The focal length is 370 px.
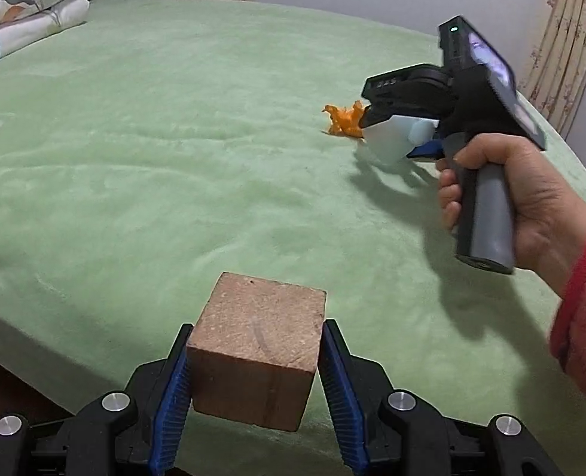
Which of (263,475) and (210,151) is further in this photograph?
(210,151)

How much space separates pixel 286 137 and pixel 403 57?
0.692 metres

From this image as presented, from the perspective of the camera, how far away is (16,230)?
0.236 m

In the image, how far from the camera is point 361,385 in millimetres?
83

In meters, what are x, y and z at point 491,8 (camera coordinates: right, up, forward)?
(1.274, 1.418, 1.719)

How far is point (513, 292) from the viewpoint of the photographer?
251 mm

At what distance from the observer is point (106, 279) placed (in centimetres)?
22.1

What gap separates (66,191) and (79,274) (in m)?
0.094

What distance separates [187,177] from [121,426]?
0.859 feet

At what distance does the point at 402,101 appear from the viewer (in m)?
0.276

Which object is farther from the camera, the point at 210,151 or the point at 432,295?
the point at 210,151

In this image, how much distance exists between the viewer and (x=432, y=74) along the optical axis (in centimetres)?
23.6

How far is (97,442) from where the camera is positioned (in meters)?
0.056

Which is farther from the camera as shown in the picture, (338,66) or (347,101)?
(338,66)

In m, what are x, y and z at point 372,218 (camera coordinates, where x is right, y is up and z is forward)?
(0.065, 0.016, 0.295)

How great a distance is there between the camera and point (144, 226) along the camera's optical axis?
255 millimetres

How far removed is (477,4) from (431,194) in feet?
7.324

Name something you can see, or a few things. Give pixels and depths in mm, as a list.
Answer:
- brown block (258, 353): 93 mm
